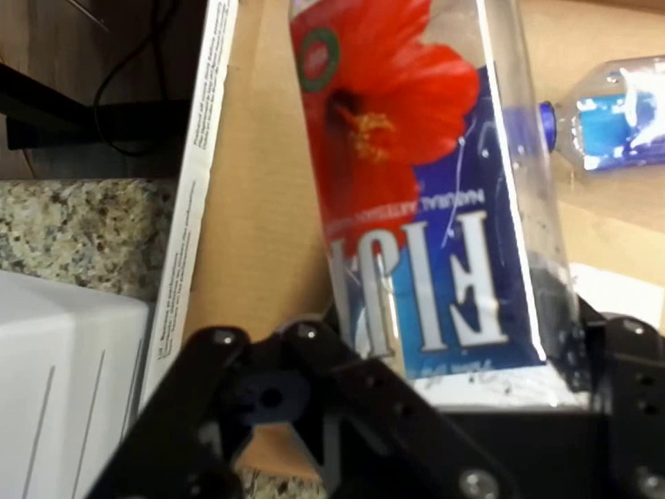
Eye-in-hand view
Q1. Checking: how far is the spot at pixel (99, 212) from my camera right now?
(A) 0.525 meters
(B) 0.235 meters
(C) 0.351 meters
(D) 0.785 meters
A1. C

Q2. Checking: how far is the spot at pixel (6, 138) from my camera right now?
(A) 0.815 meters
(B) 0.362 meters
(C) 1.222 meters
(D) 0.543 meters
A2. C

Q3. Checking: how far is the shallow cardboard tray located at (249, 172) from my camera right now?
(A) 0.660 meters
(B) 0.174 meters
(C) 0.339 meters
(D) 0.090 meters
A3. C

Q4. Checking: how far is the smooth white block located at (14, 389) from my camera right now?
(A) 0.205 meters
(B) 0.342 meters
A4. A

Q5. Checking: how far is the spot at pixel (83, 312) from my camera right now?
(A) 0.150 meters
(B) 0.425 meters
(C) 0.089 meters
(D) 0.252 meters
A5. D

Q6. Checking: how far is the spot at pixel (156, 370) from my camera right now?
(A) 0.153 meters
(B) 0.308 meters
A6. B

